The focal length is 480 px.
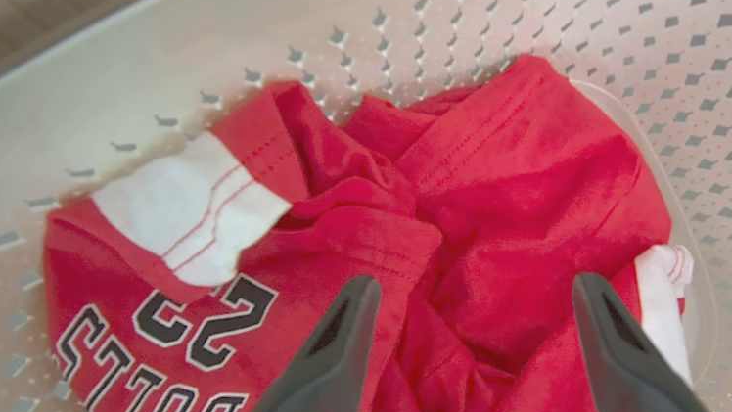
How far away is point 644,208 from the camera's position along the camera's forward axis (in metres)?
0.186

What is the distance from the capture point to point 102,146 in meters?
0.133

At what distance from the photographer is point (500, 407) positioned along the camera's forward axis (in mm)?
161

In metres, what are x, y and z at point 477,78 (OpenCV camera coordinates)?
(0.044, -0.050, 0.189)

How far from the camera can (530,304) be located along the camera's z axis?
0.179 m

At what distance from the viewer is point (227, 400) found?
6.29 inches

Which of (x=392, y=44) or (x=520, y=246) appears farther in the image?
(x=520, y=246)

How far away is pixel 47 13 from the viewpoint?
99 mm

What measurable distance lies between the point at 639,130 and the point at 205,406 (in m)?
0.212

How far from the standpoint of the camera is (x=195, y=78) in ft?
0.422

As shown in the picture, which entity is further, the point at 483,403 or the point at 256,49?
the point at 483,403

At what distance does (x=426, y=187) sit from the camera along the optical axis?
18.1cm

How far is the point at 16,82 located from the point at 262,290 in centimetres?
9.0

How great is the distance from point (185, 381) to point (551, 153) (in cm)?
15.3

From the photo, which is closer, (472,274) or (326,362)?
(326,362)

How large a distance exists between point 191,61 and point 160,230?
0.048m

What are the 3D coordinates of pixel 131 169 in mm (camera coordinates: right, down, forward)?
(-63, -9, 147)
